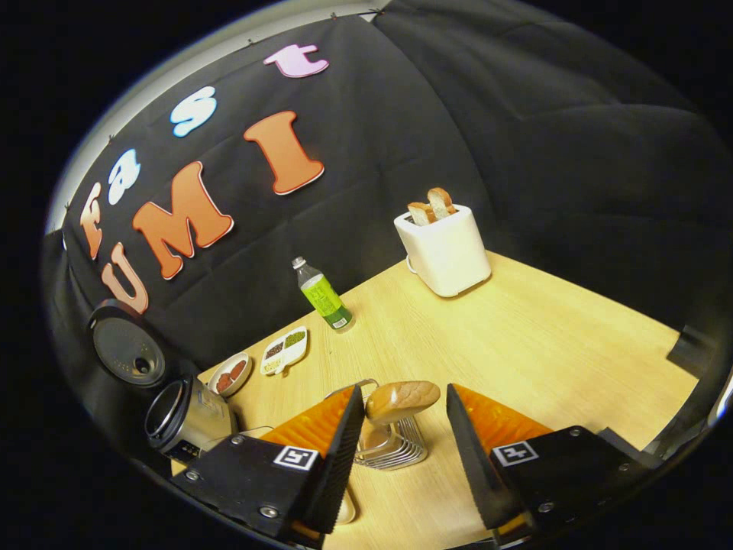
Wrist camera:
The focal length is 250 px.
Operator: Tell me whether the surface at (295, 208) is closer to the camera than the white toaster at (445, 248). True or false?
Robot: False.
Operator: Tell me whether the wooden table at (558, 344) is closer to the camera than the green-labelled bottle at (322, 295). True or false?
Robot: True.
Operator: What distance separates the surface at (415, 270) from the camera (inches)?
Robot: Approximately 23.6 inches.
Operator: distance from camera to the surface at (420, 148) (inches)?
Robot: Approximately 26.9 inches.
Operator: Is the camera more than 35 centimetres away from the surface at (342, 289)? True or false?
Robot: True.
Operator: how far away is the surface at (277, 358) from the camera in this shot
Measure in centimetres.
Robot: Approximately 57.9 centimetres.
